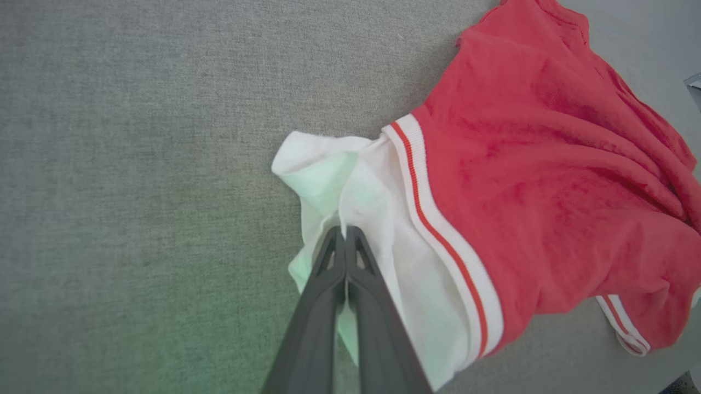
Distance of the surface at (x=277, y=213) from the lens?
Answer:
121 millimeters.
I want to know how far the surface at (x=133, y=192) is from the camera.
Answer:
It's 109 millimeters away.
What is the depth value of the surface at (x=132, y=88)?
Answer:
Depth: 119 millimeters.
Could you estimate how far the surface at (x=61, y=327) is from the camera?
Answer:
About 93 millimeters from the camera.
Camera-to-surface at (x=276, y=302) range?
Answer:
Somewhere near 113 millimeters.
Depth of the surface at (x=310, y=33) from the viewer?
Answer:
About 153 millimeters from the camera.
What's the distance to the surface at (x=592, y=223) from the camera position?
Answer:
Roughly 152 millimeters.
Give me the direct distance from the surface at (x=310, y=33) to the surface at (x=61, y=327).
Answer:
Roughly 176 millimeters.
